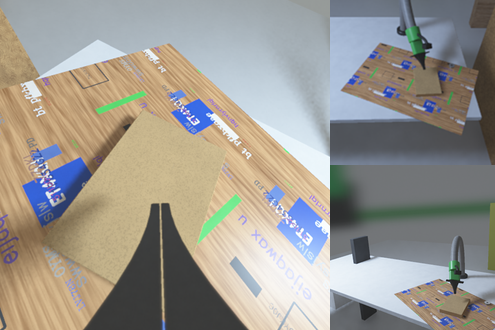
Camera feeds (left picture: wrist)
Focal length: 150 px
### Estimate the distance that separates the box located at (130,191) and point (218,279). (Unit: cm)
12.3 centimeters

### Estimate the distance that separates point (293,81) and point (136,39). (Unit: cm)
169.6 centimeters

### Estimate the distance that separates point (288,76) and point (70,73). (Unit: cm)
228.0 centimeters

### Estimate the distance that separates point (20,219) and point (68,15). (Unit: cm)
217.3 centimeters

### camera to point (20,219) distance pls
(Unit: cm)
14.1 centimeters

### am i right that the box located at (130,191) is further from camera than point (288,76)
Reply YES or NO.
NO

